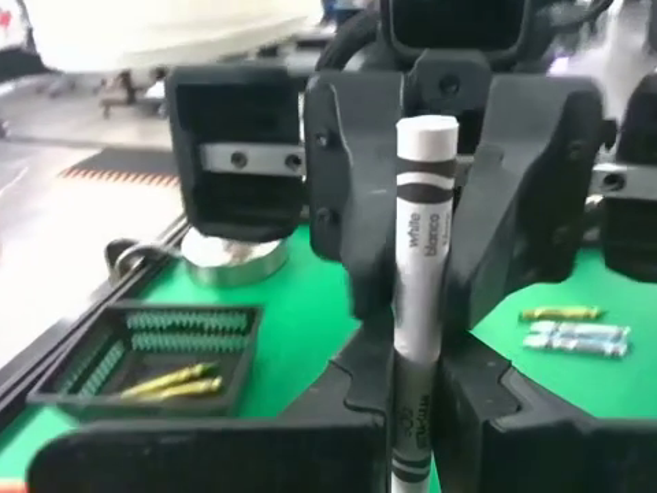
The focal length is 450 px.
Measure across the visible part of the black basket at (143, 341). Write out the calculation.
Actual size ≈ 15.9 cm
Edge pixels: (58, 360), (252, 360)
Size in the image = 252 - 58 = 194 px
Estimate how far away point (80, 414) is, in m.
0.341
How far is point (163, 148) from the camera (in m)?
3.278
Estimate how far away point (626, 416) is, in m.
0.364
